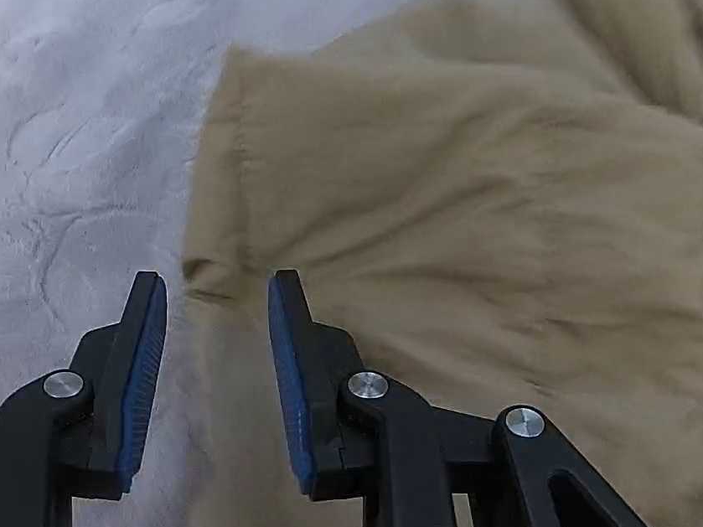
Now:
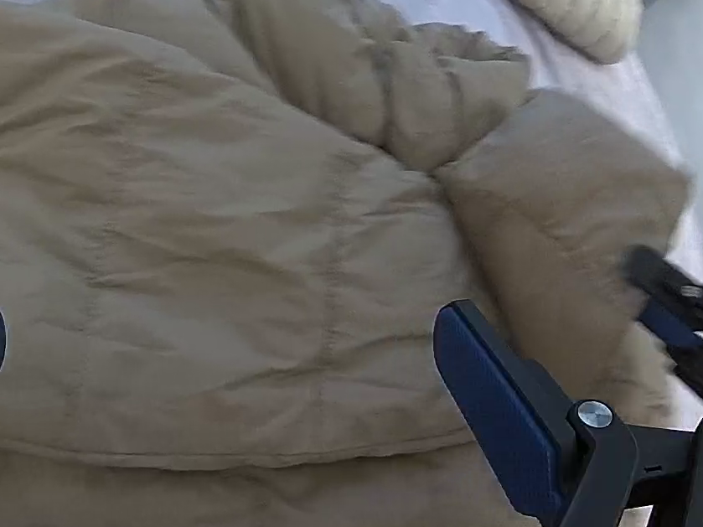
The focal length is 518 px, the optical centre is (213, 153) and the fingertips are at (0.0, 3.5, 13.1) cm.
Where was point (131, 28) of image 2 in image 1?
[504, 59]
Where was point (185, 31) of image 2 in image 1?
[550, 47]
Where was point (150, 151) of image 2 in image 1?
[573, 215]
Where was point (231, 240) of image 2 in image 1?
[656, 295]
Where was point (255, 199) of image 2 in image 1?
[667, 238]
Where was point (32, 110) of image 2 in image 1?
[434, 199]
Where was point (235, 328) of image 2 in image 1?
[655, 384]
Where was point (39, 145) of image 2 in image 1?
[456, 242]
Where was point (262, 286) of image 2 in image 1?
[676, 332]
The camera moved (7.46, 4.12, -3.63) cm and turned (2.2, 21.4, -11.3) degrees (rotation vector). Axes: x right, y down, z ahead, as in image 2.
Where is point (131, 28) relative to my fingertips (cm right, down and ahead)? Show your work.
Match in image 1: (504, 59)
Lens distortion: too large to triangulate
Depth ~ 22.4 cm
Right of the camera = (x - centre x) * depth / focal length = (131 - 213) * 22.4 / 518 = -3.5 cm
Down from the camera = (y - centre y) * depth / focal length = (28 - 153) * 22.4 / 518 = -5.4 cm
Offset = (right, down, depth) - fingertips = (-3.5, -5.4, 22.4) - (0.0, 3.5, 13.1) = (-3.5, -8.9, 9.3) cm
Would the fingertips close on that exact spot? no
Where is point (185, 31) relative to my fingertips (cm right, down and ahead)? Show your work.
Match in image 1: (550, 47)
Lens distortion: too large to triangulate
Depth ~ 23.2 cm
Right of the camera = (x - centre x) * depth / focal length = (185 - 213) * 23.2 / 518 = -1.3 cm
Down from the camera = (y - centre y) * depth / focal length = (31 - 153) * 23.2 / 518 = -5.5 cm
Offset = (right, down, depth) - fingertips = (-1.3, -5.5, 23.2) - (0.0, 3.5, 13.1) = (-1.3, -9.0, 10.1) cm
Would the fingertips close on that exact spot? no
